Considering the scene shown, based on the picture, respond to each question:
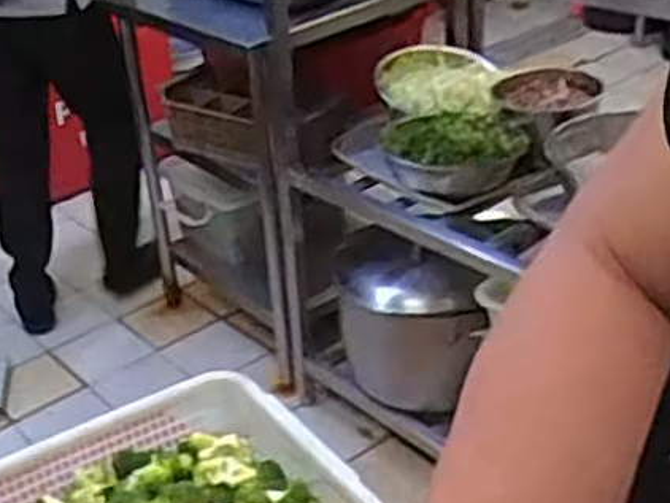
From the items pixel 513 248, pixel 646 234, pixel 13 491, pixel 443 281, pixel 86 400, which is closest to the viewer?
pixel 646 234

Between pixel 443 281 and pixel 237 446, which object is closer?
pixel 237 446

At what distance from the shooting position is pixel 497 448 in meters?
0.373

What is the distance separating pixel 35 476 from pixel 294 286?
115.2 centimetres

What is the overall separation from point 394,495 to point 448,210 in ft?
1.978

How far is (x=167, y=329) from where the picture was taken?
7.544ft

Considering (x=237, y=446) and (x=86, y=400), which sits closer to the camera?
(x=237, y=446)

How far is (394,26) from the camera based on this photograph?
193.4cm

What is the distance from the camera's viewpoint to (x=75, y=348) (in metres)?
2.213

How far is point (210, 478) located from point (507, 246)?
69.4cm

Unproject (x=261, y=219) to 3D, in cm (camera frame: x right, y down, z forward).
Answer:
(-16.5, -7.0, 220.2)

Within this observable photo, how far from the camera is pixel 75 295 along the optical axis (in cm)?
238.3

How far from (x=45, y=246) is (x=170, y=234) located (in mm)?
350

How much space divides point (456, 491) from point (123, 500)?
2.374ft

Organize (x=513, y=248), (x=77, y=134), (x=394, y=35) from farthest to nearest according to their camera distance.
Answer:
1. (x=77, y=134)
2. (x=394, y=35)
3. (x=513, y=248)

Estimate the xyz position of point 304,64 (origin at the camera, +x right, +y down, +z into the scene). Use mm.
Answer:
(-58, -333, 1795)

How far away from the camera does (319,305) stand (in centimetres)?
216.4

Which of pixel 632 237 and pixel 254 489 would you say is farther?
pixel 254 489

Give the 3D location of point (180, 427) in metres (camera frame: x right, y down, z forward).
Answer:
(-0.184, 0.211, 1.165)

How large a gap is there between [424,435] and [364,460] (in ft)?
0.609

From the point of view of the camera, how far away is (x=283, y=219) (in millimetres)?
2124

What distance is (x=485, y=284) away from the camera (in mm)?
1627

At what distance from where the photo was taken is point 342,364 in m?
2.025
